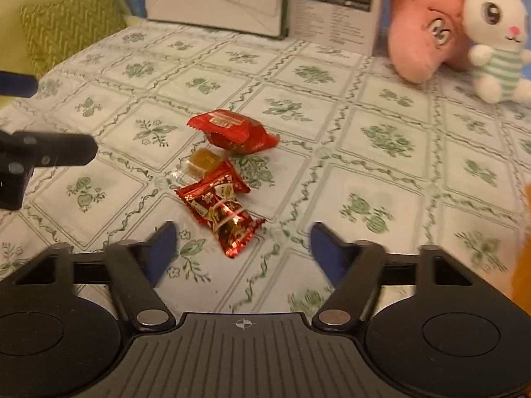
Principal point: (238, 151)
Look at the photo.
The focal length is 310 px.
Relative to the camera, what is the 3D location of the foil-wrapped red candy? Give three values in millimetres along the axes x right, y down, z forward.
=> (-14, 34, 199)
Taking the camera as the origin, where is the flat red packet? Express it as x, y, z in millimetres along x right, y down, z forward.
=> (-7, -16, 227)
